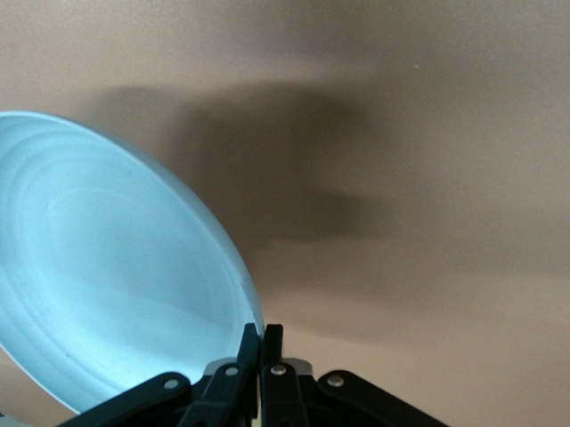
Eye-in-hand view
What's the distance to point (504, 308) from the camera position? (Unit: centimetres) 22.3 cm
From where this photo was taken, how far away is the blue plate seen at (107, 268)? (Unit: centimetres) 19.6 cm
How far are the blue plate seen at (107, 268) and point (504, 308) from each other? (Unit: centimetres) 24.8 cm
Looking at this photo, is point (496, 132) or point (369, 300) farther from where the picture was taken? point (369, 300)
